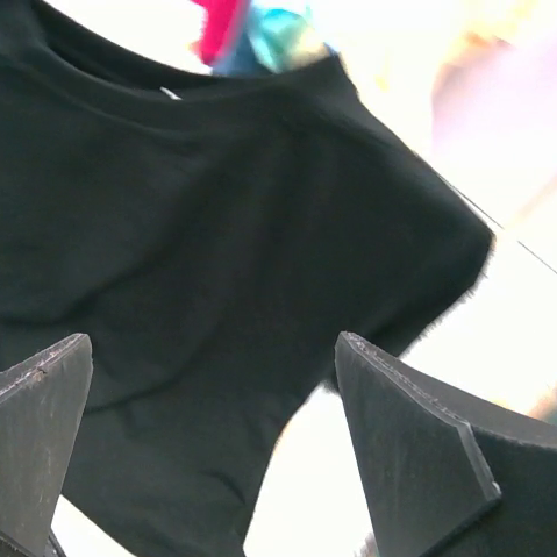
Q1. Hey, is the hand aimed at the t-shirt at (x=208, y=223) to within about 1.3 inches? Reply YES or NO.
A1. NO

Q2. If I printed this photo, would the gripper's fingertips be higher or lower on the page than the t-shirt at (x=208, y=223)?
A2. lower

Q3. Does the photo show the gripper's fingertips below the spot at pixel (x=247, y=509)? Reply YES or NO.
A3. NO

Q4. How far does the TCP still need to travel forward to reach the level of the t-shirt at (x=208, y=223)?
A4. approx. 5.4 inches

